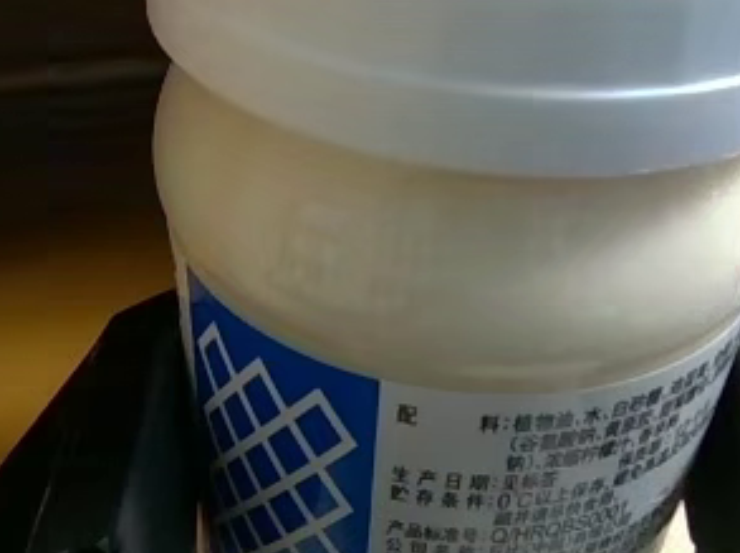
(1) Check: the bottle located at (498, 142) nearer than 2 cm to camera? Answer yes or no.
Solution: No.
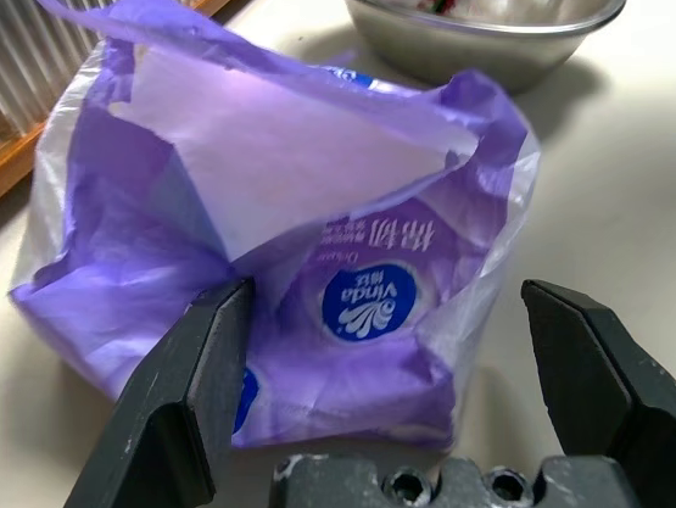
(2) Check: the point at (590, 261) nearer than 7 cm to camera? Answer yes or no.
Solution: No.
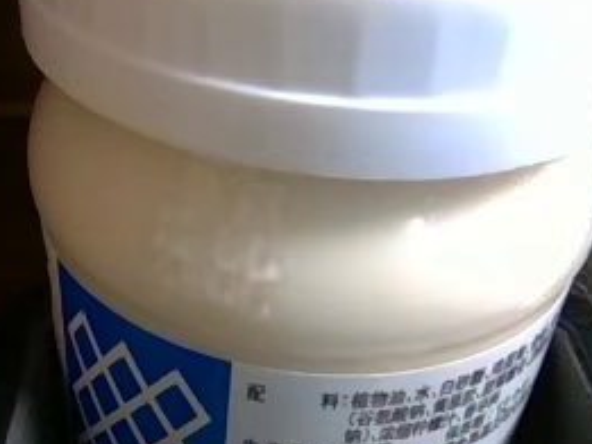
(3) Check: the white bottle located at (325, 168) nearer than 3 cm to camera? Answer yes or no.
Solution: No.
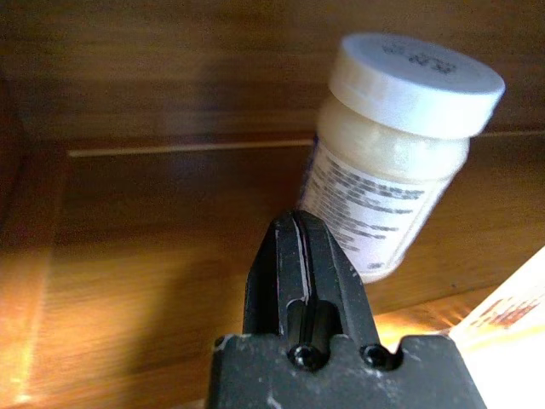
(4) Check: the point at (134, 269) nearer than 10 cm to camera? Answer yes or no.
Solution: No.
